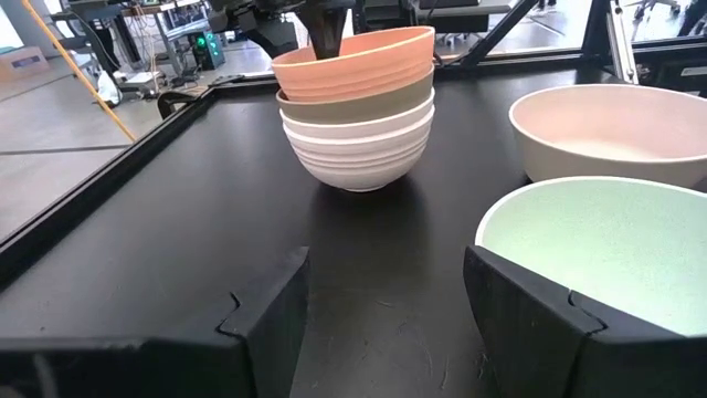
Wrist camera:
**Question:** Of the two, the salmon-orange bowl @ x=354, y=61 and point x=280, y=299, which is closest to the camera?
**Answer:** point x=280, y=299

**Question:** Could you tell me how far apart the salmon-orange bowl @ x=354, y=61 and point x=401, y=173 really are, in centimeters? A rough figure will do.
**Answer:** around 11 cm

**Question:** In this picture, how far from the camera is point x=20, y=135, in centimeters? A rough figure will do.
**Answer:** around 340 cm

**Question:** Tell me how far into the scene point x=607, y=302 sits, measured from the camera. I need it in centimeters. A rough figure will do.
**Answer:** around 24 cm

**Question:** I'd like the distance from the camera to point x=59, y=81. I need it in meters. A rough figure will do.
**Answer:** around 5.11 m

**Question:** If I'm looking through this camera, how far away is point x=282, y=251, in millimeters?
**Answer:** around 321 mm

